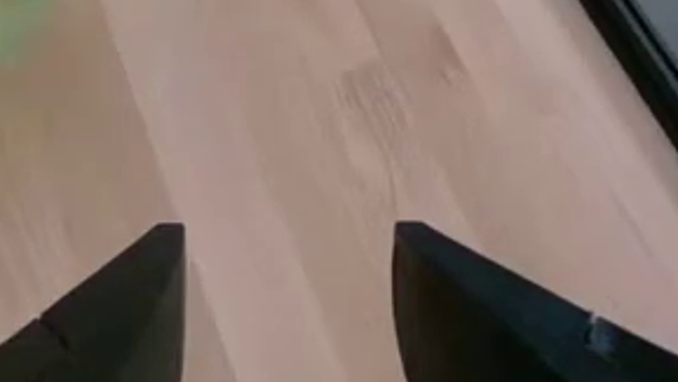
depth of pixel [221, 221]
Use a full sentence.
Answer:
Measured from the camera, pixel [221, 221] is 32.8 cm away.
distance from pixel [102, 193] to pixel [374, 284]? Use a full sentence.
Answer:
The actual distance between pixel [102, 193] and pixel [374, 284] is close to 12.5 cm.
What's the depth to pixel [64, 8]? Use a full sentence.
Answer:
Seen from the camera, pixel [64, 8] lies at a depth of 33.8 cm.
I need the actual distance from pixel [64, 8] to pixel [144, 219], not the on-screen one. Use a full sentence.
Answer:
The direct distance between pixel [64, 8] and pixel [144, 219] works out to 11.1 cm.
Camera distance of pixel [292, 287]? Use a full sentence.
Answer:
In camera coordinates, pixel [292, 287] has a depth of 32.9 cm.
